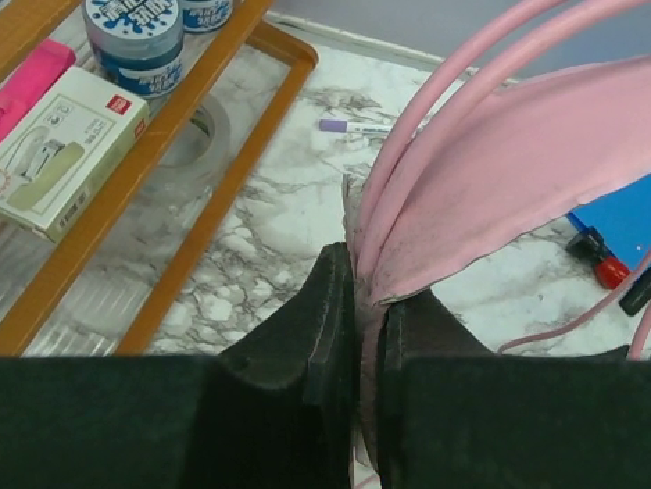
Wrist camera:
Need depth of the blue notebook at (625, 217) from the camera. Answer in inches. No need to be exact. 28 inches.
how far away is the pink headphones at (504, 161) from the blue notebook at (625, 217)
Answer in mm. 658 millimeters.
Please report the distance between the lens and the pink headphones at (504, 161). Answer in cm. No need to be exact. 11 centimeters.
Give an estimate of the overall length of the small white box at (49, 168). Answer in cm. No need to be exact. 11 centimeters.
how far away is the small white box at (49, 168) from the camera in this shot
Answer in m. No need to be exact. 0.34 meters.
